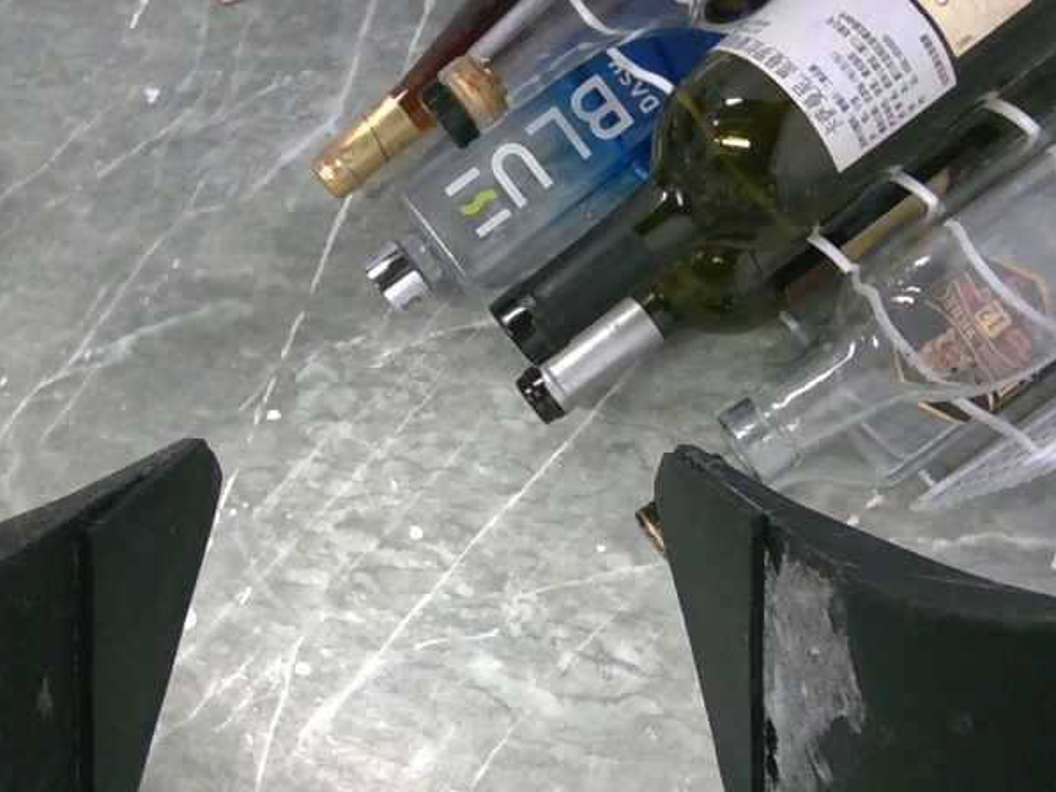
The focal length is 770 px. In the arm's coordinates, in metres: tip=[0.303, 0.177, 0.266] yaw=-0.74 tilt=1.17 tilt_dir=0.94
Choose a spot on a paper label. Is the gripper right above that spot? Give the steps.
Paper label: pixel (844, 41)
Where the gripper would land: (582, 538)
Gap right in the picture ≈ 0.107 m
Gap up in the picture ≈ 0.137 m
Picture right, in the arm's axes = (cos(yaw), sin(yaw)) = (cos(-0.74), sin(-0.74)) = (0.738, -0.674)
Picture up, in the arm's axes = (-sin(yaw), cos(yaw)) = (0.674, 0.738)
Move = gap right × picture right + gap up × picture up = 0.107 × (0.738, -0.674) + 0.137 × (0.674, 0.738) = (0.171, 0.029) m
New position = tip + move = (0.303, 0.177) + (0.171, 0.029) = (0.474, 0.206) m
Length of the move = √(0.171² + 0.029²) = 0.173 m
Lined up (within 0.02 m)? 0.173 ≥ 0.02, so no
